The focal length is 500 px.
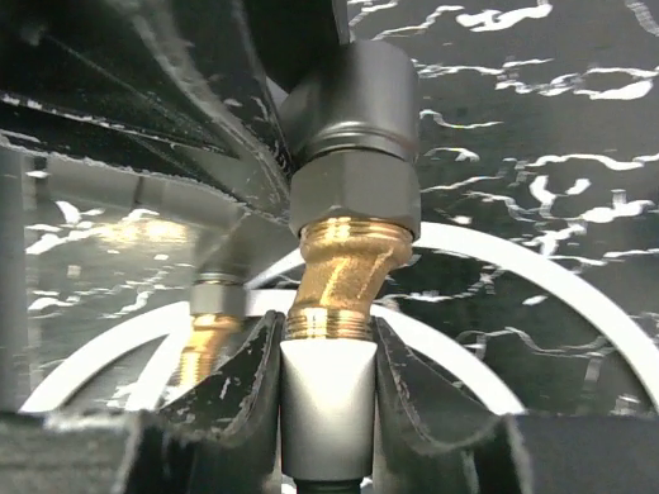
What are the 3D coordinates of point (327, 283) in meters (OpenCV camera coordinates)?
(0.000, 0.008, 0.107)

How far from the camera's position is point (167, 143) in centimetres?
11.7

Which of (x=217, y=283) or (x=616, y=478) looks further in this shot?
(x=217, y=283)

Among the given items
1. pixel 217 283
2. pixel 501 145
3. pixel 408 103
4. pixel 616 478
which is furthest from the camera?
pixel 501 145

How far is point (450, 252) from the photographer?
0.912 feet

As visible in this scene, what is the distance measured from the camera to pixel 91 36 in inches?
3.40

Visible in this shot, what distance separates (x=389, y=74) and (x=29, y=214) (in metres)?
0.27

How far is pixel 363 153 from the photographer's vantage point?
105 mm

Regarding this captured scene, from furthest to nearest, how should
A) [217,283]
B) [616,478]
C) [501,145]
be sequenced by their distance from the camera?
[501,145] > [217,283] > [616,478]

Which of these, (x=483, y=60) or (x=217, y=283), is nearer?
(x=217, y=283)

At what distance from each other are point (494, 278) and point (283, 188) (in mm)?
187

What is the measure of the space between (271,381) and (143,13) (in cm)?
7.0

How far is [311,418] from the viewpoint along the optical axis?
105mm

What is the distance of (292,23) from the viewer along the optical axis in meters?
0.12

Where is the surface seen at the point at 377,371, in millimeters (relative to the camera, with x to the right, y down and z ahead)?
(11, 28, 109)

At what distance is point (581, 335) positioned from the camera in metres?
0.27

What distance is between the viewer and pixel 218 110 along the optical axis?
83 mm

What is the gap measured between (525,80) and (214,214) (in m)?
0.21

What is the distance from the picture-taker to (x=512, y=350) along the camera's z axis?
0.27 m

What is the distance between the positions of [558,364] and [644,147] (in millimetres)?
133

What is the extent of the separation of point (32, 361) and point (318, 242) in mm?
262

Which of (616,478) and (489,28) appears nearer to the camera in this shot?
(616,478)

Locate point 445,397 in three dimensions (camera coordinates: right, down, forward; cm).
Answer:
(2.1, 2.7, 8.8)
